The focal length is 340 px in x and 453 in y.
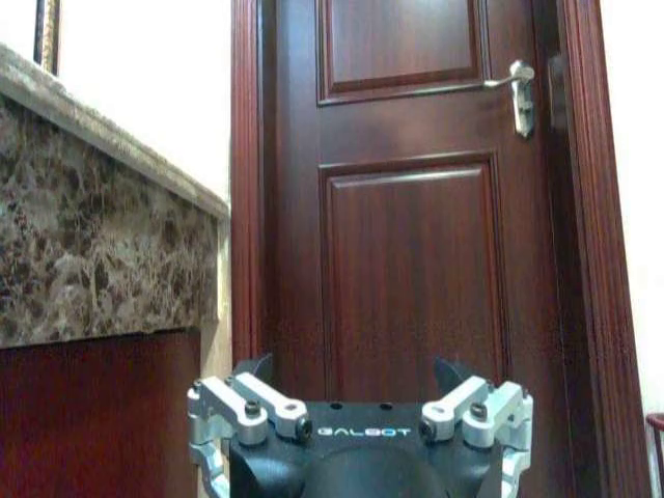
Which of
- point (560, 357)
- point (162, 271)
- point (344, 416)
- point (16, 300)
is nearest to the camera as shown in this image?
point (344, 416)

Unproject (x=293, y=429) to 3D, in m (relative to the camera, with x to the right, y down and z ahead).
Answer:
(-0.016, 0.050, 0.128)

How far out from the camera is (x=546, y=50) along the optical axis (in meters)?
0.820

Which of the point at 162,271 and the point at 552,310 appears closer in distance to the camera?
the point at 162,271

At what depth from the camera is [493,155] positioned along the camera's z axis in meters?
0.853

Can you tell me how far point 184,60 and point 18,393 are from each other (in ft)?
2.269

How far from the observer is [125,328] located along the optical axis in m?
0.482

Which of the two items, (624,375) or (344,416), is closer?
(344,416)

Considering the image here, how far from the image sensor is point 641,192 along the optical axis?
27.99 inches

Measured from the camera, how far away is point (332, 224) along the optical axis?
0.877 m

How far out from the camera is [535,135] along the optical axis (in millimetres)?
842

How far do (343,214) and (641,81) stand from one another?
69.4 centimetres

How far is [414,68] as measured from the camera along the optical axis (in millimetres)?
898

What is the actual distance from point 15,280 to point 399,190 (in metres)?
0.735

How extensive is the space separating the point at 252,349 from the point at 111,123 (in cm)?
44.7

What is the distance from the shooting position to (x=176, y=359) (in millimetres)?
671

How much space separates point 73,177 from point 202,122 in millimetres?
459

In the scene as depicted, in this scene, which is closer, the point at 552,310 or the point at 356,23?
the point at 552,310

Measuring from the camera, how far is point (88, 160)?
43.0 cm

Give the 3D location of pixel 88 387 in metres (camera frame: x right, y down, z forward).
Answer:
(-0.338, 0.138, 0.457)

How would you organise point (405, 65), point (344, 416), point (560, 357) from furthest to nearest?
point (405, 65) > point (560, 357) > point (344, 416)

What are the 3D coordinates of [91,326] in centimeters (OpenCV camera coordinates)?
(-30.9, 7.0, 42.4)

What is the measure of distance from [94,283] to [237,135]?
44.2 cm
